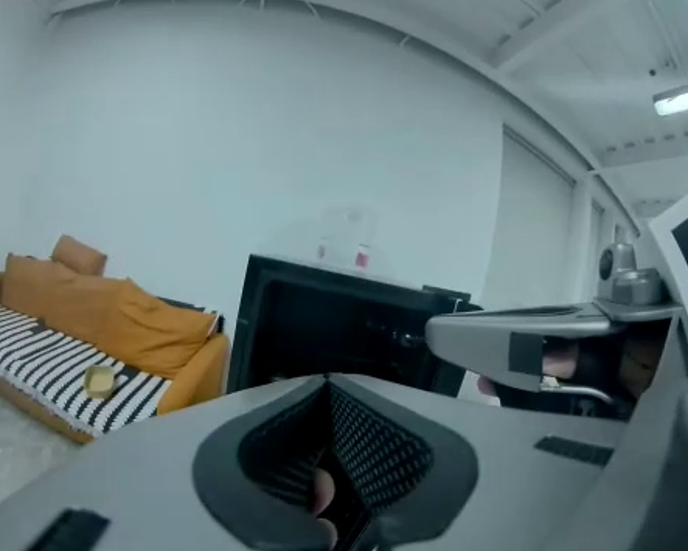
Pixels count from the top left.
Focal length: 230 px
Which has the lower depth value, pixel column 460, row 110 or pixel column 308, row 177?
That would be pixel column 308, row 177.
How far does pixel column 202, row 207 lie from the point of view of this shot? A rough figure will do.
About 110 centimeters.
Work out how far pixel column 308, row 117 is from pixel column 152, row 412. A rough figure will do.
~161 centimeters
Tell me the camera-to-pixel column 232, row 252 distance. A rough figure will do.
Roughly 117 centimeters from the viewpoint.
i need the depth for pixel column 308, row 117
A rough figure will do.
Depth: 118 centimeters.
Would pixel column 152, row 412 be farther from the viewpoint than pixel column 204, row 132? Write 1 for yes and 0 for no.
0
